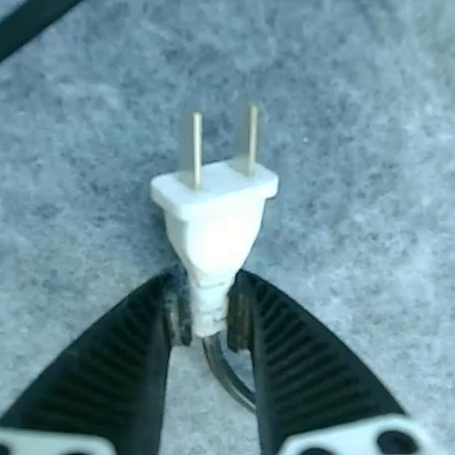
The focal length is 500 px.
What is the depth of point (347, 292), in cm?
12.1
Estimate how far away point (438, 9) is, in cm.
9.9
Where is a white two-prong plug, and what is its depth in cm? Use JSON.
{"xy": [210, 204], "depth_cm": 9.5}
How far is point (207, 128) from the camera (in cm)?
10.6
